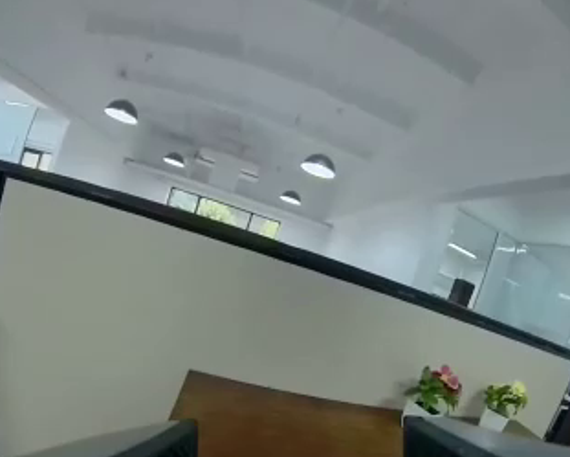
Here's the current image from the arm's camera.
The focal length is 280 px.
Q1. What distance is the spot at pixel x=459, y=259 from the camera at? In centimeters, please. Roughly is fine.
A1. 352

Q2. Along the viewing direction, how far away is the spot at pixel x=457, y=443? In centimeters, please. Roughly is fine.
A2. 5

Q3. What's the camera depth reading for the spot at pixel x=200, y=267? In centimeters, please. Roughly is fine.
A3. 48

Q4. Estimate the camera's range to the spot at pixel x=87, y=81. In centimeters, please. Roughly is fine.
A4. 379

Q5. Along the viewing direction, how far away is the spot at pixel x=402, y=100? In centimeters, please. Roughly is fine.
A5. 361

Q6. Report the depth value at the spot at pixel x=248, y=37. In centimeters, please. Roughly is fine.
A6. 333

